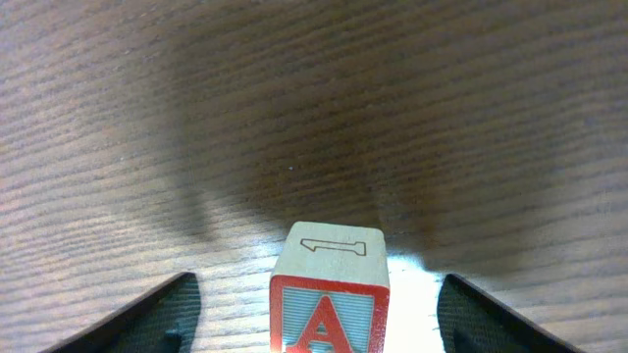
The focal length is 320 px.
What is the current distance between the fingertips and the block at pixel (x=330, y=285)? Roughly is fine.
2 centimeters.
